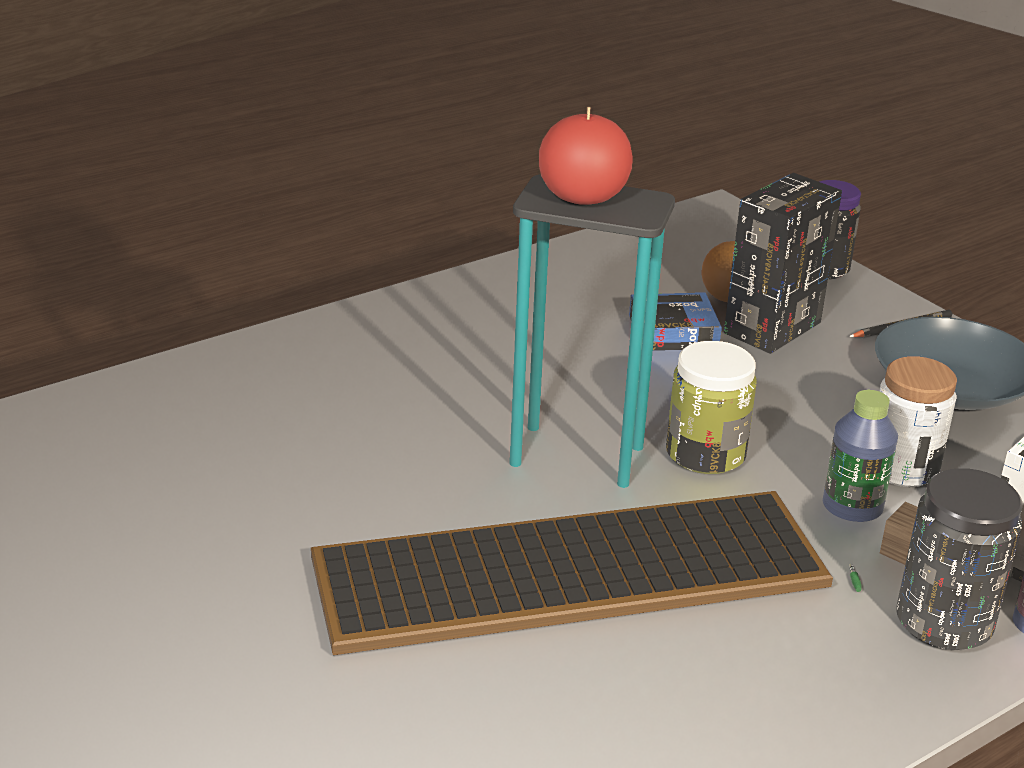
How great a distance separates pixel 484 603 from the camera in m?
1.29

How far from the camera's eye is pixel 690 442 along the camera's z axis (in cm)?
146.9

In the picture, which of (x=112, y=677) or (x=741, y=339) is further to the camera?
(x=741, y=339)

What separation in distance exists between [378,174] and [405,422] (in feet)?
6.92

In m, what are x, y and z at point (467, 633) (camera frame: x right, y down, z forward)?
(-0.036, 0.204, 1.273)

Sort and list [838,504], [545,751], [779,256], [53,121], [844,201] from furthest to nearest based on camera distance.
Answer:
[53,121] → [844,201] → [779,256] → [838,504] → [545,751]

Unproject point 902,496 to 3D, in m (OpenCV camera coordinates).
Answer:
(0.369, 0.106, 1.468)

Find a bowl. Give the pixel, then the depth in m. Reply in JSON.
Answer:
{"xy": [966, 352], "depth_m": 1.681}

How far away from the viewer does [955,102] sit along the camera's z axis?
4098mm

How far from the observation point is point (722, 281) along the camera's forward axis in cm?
174.3

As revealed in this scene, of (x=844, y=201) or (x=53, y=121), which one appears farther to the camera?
(x=53, y=121)

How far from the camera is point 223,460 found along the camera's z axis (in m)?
1.48

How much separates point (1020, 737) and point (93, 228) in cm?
213.4

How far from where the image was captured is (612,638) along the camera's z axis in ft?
4.21

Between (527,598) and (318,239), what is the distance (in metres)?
2.09

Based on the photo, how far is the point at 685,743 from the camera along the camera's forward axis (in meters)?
1.18

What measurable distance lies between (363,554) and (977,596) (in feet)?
1.67

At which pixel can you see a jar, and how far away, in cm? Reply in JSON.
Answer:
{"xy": [919, 416], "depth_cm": 143.3}

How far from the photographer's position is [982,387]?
163.4 centimetres
